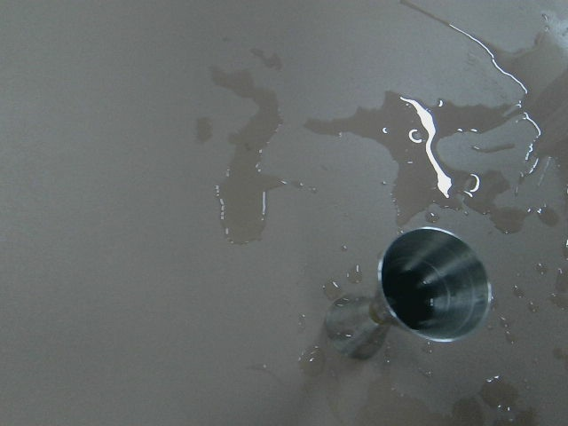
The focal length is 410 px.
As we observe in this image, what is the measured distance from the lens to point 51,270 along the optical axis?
0.264m

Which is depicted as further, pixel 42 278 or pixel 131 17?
pixel 131 17

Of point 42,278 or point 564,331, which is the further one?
point 564,331

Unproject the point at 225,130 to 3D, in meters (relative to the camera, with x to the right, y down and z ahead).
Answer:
(-0.046, -0.066, 0.321)

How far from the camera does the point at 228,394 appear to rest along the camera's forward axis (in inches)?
9.79

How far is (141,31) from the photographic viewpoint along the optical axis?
34.9cm

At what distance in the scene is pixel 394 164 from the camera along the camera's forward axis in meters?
0.328

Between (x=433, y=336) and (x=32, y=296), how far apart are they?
235 mm

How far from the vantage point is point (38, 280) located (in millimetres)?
260

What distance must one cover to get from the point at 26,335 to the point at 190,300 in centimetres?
9.8

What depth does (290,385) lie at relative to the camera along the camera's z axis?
0.836 feet

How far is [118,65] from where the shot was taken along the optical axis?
33.2cm

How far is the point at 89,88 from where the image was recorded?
1.053 feet

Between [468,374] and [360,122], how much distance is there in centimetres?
20.2

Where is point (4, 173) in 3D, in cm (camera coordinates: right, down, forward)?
(-19.4, -2.9, 28.5)

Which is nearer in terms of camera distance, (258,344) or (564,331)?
(258,344)

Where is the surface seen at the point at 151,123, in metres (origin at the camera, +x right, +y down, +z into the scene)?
(-0.102, -0.070, 0.315)

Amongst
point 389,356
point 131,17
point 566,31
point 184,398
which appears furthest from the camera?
point 566,31

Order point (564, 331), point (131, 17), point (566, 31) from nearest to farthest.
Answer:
point (564, 331) → point (131, 17) → point (566, 31)

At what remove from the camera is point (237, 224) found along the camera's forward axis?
292 mm

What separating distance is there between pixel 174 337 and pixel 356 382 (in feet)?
0.386

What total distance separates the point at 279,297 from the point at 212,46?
0.725 ft

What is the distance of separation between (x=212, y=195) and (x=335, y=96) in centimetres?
13.8
